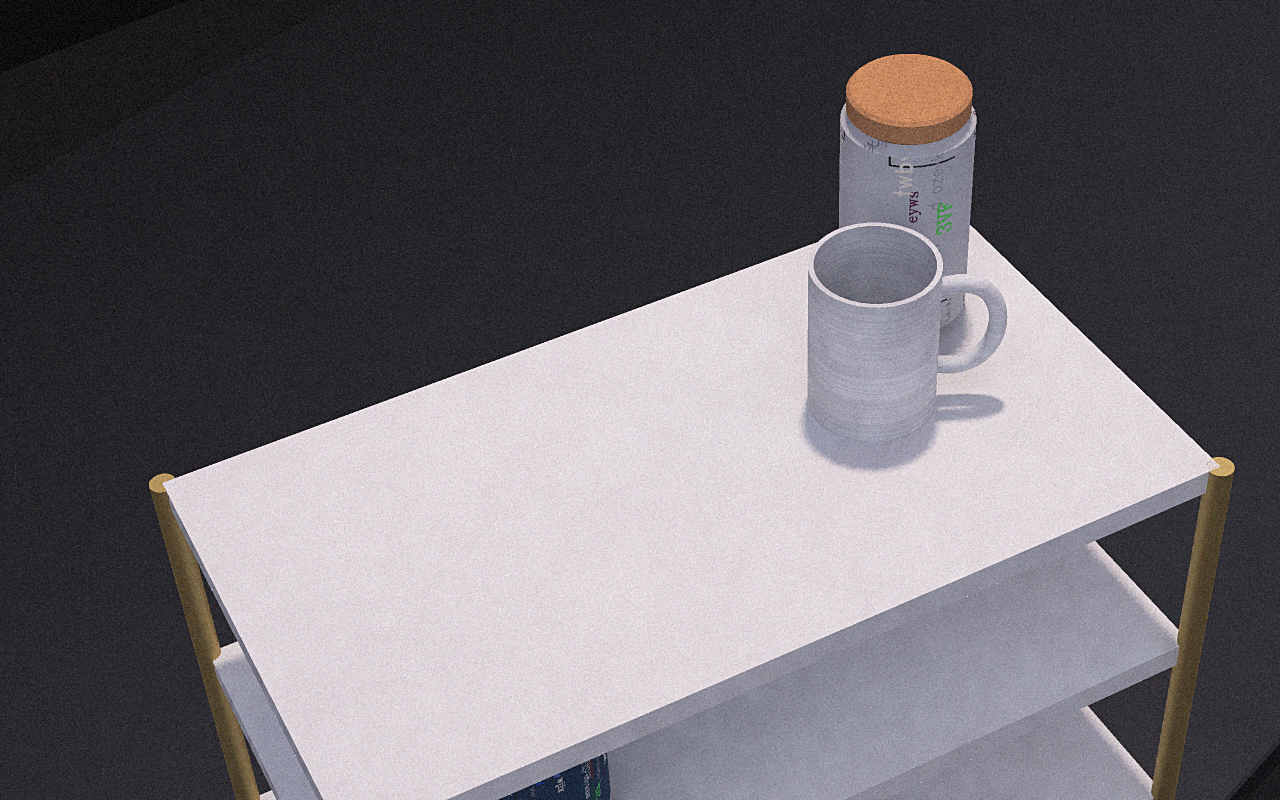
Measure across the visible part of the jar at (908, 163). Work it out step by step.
Physical size ~ 7.1 cm
Edge pixels: (840, 159), (972, 168)
Apparent size = sqrt((972 - 840)**2 + (168 - 159)**2) = 132 px
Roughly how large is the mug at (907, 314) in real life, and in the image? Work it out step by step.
Physical size ~ 11.2 cm
Edge pixels: (907, 228), (907, 435)
Apparent size = 435 - 228 = 207 px
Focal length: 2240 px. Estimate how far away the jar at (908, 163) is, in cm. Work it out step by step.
Depth = focal length * physical size / apparent size = 2240 * 7.1 / 132 = 120.5 cm
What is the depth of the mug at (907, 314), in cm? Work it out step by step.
Depth = focal length * physical size / apparent size = 2240 * 11.2 / 207 = 121.2 cm
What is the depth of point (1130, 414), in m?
1.224
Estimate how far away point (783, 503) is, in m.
1.187
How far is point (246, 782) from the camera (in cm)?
139.0
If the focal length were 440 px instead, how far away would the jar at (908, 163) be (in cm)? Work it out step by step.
Depth = focal length * physical size / apparent size = 440 * 7.1 / 132 = 23.7 cm
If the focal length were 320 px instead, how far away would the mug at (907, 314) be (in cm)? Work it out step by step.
Depth = focal length * physical size / apparent size = 320 * 11.2 / 207 = 17.3 cm
